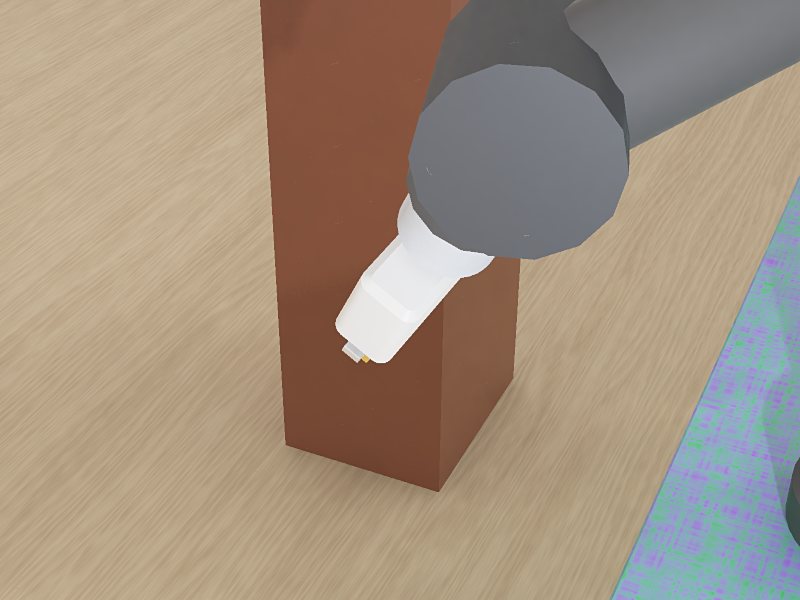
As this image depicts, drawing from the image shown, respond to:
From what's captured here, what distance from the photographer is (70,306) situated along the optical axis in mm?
2379

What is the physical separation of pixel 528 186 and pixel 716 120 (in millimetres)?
2556

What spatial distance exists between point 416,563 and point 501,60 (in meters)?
1.382

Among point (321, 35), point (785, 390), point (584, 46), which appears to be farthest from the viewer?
point (321, 35)

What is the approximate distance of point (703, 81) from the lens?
59.0 centimetres

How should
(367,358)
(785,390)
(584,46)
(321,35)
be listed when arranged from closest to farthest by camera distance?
1. (584,46)
2. (367,358)
3. (785,390)
4. (321,35)

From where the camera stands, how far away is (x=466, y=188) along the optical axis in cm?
57.6

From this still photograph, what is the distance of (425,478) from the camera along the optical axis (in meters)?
1.961

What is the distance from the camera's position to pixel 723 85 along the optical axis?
59.8 cm

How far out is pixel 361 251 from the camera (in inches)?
70.68

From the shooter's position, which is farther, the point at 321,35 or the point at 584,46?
the point at 321,35

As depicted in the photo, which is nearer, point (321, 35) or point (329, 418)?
point (321, 35)

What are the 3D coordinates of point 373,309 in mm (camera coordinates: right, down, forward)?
(-14, 5, 692)

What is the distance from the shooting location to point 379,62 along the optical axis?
1632 millimetres

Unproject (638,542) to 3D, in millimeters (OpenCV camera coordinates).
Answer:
(151, 154, 849)

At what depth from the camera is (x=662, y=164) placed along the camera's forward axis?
2.837 metres

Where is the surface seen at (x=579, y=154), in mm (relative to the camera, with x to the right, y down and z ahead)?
(75, -61, 560)

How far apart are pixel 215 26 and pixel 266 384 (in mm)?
1560

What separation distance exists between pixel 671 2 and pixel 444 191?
0.423 ft

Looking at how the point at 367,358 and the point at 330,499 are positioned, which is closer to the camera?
the point at 367,358

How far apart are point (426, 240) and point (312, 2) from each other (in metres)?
1.020

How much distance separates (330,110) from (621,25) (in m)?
1.141

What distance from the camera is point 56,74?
10.552 feet
